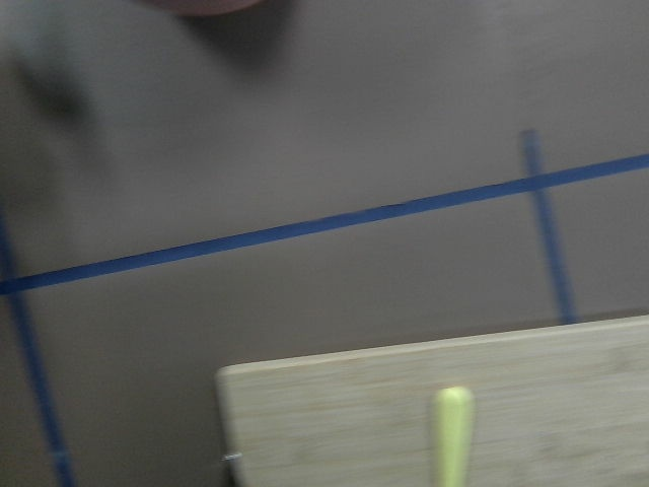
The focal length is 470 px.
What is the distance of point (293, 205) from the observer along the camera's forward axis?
0.350 metres

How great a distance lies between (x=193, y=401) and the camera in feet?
1.173

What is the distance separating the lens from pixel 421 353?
34.0 cm

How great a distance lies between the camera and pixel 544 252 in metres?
0.349

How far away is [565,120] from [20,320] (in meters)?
0.433

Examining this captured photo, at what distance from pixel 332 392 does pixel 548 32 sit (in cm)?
30.3

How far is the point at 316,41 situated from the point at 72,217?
224mm

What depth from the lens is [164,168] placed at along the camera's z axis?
13.81 inches

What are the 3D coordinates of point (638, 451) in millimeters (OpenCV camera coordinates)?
(227, 149, 339)

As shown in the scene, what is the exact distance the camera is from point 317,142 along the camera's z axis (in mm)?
348

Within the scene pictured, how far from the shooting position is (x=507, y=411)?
34.1 centimetres

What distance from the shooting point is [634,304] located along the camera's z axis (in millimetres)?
349

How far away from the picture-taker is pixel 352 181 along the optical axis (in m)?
0.349

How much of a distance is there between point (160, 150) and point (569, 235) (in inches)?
12.17

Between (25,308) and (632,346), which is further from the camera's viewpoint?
(25,308)

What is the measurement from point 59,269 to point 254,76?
0.674 feet

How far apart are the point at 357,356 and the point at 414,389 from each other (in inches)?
1.84

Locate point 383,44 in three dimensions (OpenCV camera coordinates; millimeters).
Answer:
(43, -147, 343)

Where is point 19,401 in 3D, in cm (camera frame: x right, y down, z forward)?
(-23.4, 11.9, 36.0)
